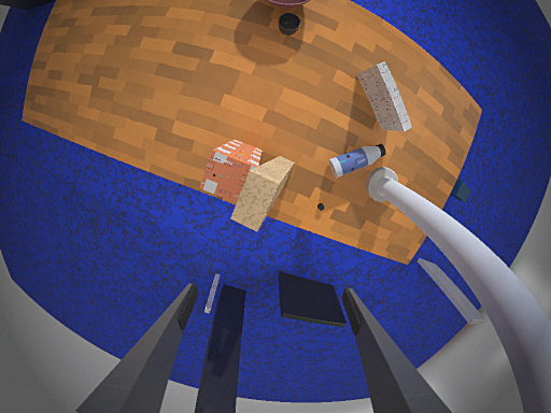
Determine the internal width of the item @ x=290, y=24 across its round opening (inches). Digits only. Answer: 1.8
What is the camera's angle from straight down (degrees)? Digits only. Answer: 22
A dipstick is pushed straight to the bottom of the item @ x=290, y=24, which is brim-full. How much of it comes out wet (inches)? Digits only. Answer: 1.3
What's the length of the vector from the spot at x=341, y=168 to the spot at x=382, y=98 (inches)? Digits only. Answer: 7.1
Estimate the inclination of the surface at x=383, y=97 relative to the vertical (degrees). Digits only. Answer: 0
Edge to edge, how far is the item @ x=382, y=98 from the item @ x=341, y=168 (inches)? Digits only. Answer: 1.4
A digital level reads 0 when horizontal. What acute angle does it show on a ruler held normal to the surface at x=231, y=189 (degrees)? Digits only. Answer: 90
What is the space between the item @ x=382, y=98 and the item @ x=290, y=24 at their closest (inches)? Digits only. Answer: 6.6
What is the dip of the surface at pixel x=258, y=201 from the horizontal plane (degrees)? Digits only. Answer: 12
